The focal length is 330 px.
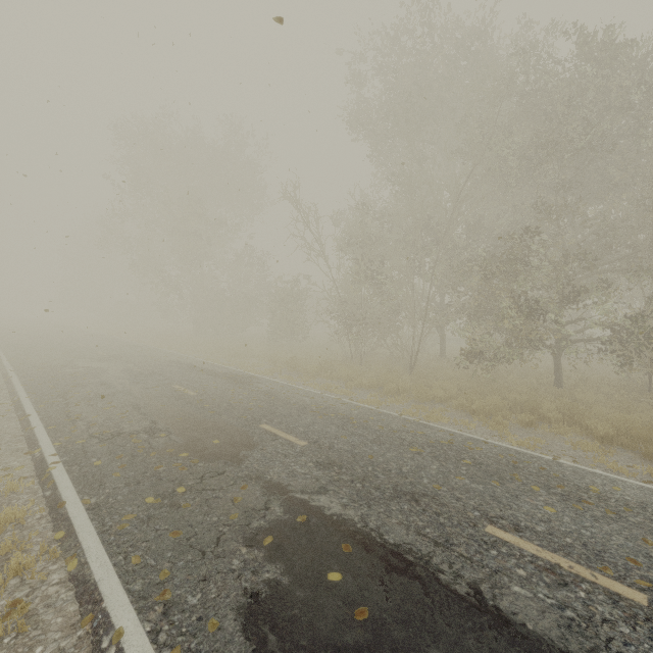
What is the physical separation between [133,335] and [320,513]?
102 ft

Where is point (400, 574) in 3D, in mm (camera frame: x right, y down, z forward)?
(784, 2632, 3459)

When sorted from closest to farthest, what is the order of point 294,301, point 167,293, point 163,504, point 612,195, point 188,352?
point 163,504
point 612,195
point 188,352
point 294,301
point 167,293

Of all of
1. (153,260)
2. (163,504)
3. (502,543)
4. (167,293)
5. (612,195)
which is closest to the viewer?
(502,543)

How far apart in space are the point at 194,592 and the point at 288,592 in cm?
93

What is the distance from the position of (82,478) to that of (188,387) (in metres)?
5.71

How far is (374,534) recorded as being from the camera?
13.4 ft

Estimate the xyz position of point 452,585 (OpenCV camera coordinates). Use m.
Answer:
(1.29, 2.65, 3.35)

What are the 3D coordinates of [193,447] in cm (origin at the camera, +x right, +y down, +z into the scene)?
(-260, 236, 638)

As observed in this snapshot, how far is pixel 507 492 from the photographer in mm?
5176

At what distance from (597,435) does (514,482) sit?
4460 mm

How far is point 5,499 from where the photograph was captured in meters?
4.89

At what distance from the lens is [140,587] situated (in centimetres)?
329

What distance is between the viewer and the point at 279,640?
278cm

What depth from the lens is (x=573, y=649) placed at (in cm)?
274

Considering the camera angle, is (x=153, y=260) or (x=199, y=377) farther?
(x=153, y=260)

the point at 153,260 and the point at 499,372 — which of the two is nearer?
the point at 499,372

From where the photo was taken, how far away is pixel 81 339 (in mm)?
23359

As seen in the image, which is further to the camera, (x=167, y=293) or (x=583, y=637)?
(x=167, y=293)

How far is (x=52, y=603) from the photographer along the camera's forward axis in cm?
322

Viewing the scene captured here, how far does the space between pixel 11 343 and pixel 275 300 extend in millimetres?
16725

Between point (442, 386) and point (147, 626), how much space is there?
11.5 meters

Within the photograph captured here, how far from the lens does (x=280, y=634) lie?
2832mm
